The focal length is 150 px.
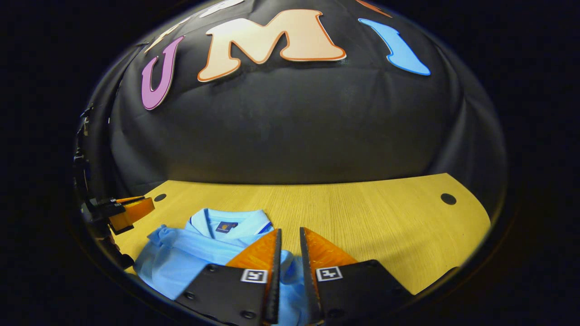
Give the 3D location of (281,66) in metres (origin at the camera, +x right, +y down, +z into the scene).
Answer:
(-0.019, -0.245, 0.239)

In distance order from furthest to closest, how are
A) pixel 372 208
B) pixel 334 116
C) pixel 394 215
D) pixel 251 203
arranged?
pixel 251 203 → pixel 334 116 → pixel 372 208 → pixel 394 215

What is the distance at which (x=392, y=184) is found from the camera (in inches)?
12.26

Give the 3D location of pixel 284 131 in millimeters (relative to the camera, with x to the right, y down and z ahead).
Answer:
(-12, -88, 304)

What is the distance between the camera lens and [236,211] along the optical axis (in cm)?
28.5

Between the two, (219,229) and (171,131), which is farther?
(171,131)

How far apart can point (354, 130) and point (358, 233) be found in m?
0.236

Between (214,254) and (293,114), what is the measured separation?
0.329 m

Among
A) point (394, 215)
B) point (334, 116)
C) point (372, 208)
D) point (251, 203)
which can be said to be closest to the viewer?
point (394, 215)

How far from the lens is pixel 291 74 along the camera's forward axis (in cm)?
24.7

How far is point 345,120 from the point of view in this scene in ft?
0.916

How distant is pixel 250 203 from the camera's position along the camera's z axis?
0.316m

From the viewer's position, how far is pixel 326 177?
1.146 feet

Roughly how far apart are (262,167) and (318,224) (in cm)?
20.4

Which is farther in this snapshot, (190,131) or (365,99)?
(190,131)

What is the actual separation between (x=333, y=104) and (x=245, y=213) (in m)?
0.314

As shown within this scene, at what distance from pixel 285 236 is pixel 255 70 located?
37.9 cm

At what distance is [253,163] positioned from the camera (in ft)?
1.148

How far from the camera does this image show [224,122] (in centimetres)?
30.2

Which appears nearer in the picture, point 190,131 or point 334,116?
point 334,116

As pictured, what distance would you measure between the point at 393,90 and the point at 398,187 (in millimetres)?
274

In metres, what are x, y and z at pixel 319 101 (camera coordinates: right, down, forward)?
(0.061, -0.155, 0.267)

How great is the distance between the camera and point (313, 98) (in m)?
0.266
